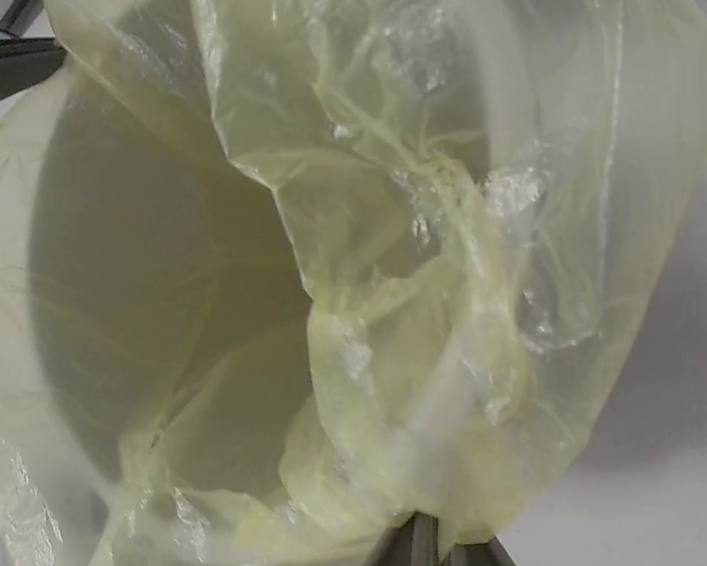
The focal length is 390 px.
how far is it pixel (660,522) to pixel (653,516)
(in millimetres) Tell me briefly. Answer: Going straight from pixel (660,522) to pixel (653,516) covers 9 millimetres.
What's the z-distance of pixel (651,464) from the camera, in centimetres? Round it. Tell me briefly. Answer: Measured from the camera, pixel (651,464) is 22 centimetres away.
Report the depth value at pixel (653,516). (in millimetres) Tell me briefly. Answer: The camera is separated from pixel (653,516) by 213 millimetres.
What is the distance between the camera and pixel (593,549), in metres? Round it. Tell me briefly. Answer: In camera coordinates, pixel (593,549) has a depth of 0.23 metres.
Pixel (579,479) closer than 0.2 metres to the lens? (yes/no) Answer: no
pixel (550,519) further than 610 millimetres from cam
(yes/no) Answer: no
